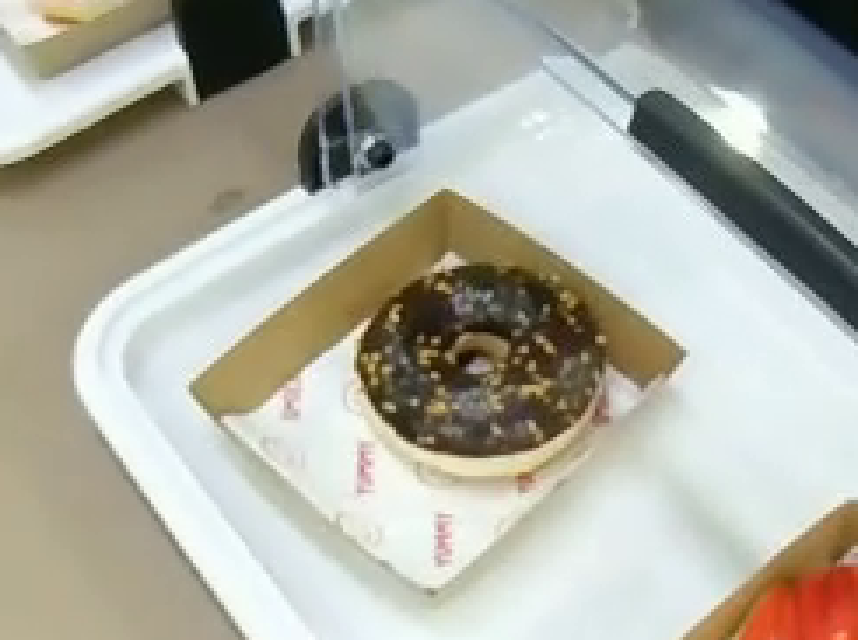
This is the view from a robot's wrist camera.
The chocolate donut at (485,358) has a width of 4 inches.
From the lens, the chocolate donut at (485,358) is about 19 inches away.
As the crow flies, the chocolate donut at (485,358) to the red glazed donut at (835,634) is 7 inches.
